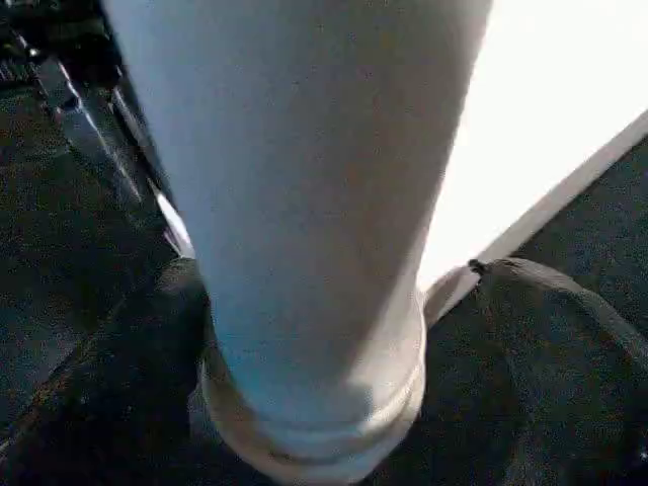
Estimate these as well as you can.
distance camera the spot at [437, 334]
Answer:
16.2 cm.
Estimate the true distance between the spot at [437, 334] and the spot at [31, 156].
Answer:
22.7 cm.
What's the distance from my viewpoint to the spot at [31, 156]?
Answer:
21.4 cm.
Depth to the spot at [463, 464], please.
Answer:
13.4 cm.
